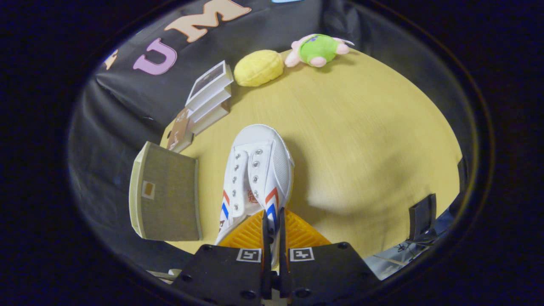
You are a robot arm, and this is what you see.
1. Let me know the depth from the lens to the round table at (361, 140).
20.6 centimetres
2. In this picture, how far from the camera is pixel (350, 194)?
18.7 centimetres
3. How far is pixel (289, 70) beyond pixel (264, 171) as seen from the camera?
19.3 centimetres
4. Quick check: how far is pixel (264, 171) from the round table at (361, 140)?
17.6 centimetres
